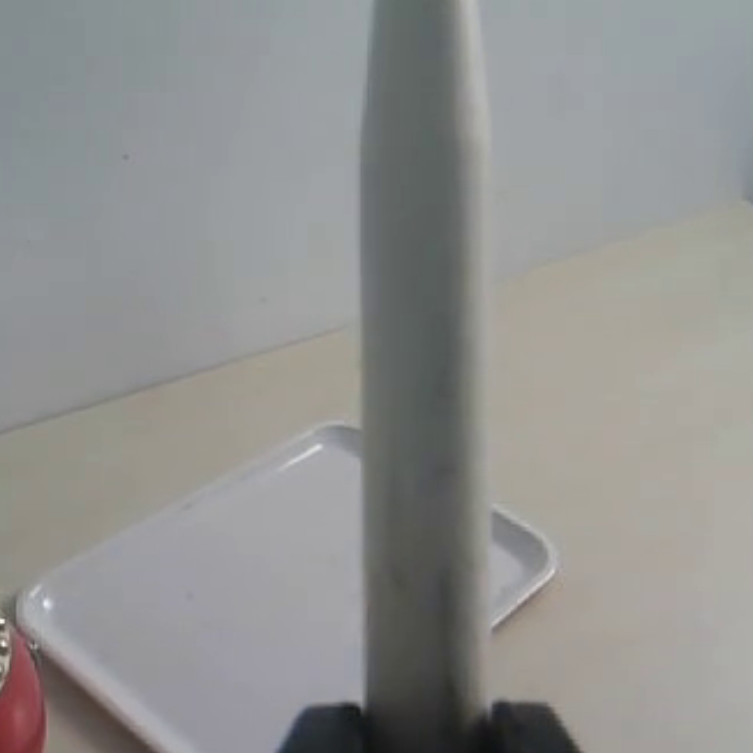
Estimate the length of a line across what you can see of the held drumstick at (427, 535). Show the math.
True size ≈ 1.2 cm
Endpoints: (363, 536), (485, 535)
Size in the image = √((485 - 363)² + (536 - 535)²) = 122 px
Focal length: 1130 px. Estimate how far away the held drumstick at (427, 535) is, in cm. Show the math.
Depth = focal length · true size / size in the image = 1130 · 1.2 / 122 = 11.1 cm
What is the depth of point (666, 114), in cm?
94.8
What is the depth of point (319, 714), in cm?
11.2
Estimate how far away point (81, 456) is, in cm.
71.0
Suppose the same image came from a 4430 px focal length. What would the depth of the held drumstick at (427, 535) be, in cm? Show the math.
Depth = focal length · true size / size in the image = 4430 · 1.2 / 122 = 43.6 cm
